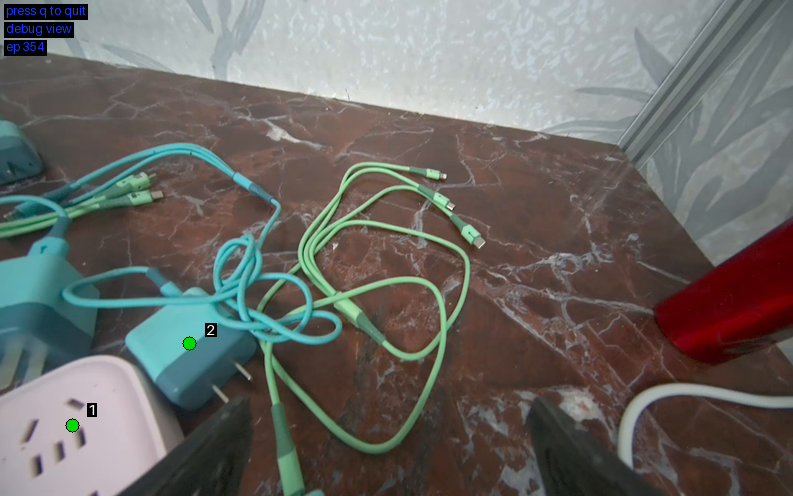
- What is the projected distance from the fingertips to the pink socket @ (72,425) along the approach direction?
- 0.9cm.
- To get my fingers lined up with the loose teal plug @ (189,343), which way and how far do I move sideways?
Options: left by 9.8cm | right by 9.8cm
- left by 9.8cm
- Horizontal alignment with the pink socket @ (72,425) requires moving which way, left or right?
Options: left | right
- left
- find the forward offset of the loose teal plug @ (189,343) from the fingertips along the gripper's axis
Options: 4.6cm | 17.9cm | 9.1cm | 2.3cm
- 4.6cm
